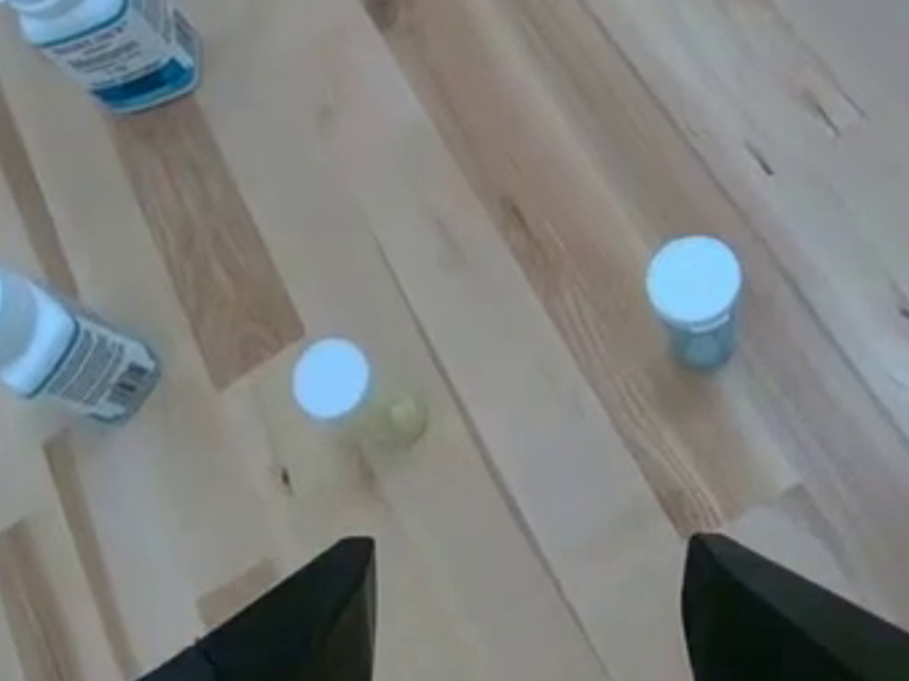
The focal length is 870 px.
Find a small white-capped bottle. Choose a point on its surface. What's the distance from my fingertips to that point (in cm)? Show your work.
Where the fingertips would meet: pixel (536, 575), depth ≈ 10.9 cm
Small white-capped bottle: pixel (1, 328), depth ≈ 30.7 cm
Ahead = object depth − fingertip depth = 30.7 − 10.9 = 19.8 cm
Right of the fingertips ≈ -17.0 cm
Down from the fingertips ≈ -5.3 cm
Total distance = √(ahead² + right² + down²) = √(19.8² + (-17.0)² + (-5.3)²) = 26.6 cm
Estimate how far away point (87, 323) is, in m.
0.338
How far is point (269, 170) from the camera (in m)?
0.384
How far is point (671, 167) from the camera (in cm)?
32.6
